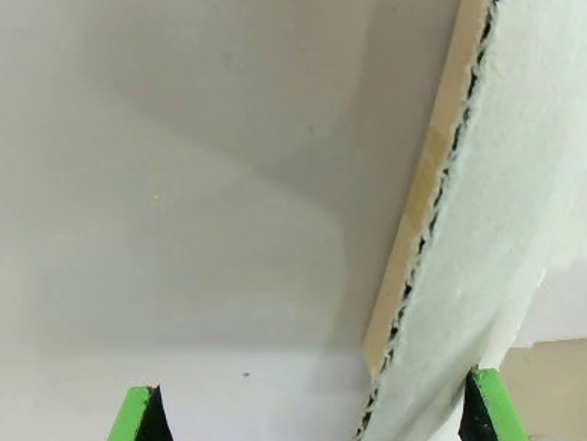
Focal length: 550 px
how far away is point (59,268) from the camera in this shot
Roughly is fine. ~10 in
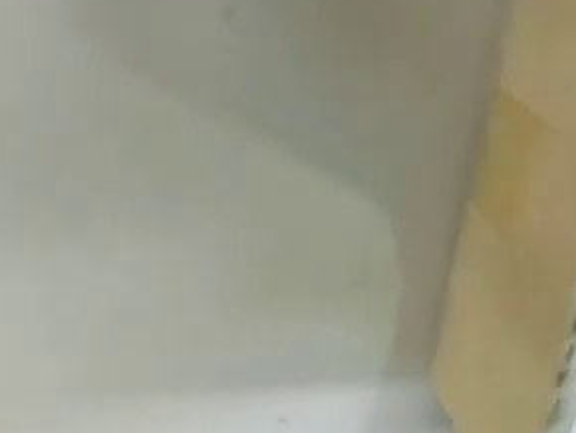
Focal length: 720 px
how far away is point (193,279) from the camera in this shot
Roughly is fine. ~11 in
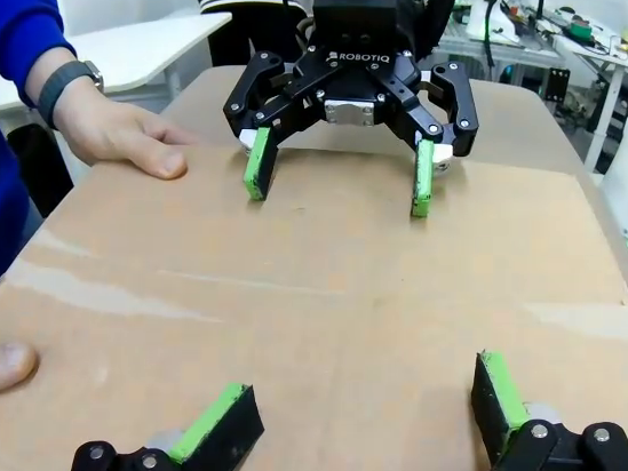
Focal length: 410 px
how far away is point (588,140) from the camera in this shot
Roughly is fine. ~78 in
